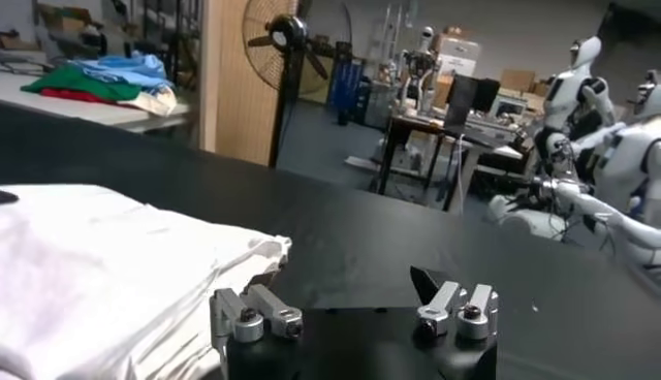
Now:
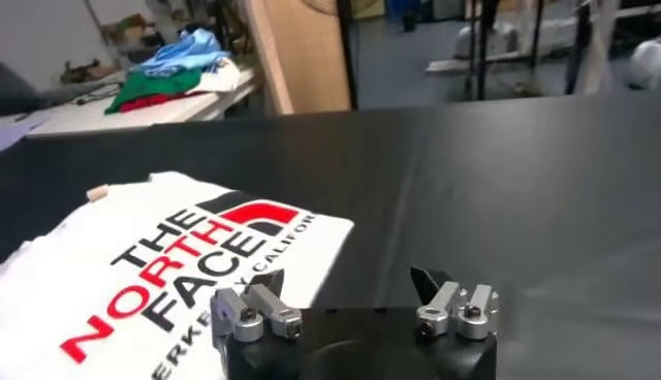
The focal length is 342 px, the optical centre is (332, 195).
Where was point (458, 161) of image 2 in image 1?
[329, 224]
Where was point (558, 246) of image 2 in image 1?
[369, 289]
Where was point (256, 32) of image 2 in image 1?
[204, 76]
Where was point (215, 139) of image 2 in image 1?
[137, 151]
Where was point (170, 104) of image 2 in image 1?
[98, 106]
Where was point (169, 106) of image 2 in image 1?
[97, 108]
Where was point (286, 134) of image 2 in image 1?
[204, 167]
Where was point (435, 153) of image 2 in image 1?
[316, 215]
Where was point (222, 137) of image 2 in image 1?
[144, 152]
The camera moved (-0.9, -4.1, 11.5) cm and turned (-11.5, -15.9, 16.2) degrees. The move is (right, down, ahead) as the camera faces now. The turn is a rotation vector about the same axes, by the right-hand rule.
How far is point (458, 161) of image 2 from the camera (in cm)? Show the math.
Same point in image 1: (329, 224)
Lens distortion: small
Without the rotation = (329, 224) rotated by (11.5, 15.9, -16.2) degrees = (424, 141)
Disparity in x = 424 − 458 = -34 px
Pixels from centre = 424 − 332 = 92 px
Depth = (focal length × move right − pixels from centre × move ahead) ÷ disparity = (342 × (-0.9) − 92 × 11.5) ÷ (-34) = (-307.8 − 1058) ÷ (-34) = -1365.8 ÷ (-34) = 40.2 cm
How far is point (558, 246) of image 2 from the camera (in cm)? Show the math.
Same point in image 1: (369, 289)
Lens distortion: small
Without the rotation = (369, 289) rotated by (11.5, 15.9, -16.2) degrees = (484, 195)
Disparity in x = 484 − 558 = -74 px
Pixels from centre = 484 − 332 = 152 px
Depth = (focal length × move right − pixels from centre × move ahead) ÷ disparity = (342 × (-0.9) − 152 × 11.5) ÷ (-74) = (-307.8 − 1748) ÷ (-74) = -2055.8 ÷ (-74) = 27.8 cm
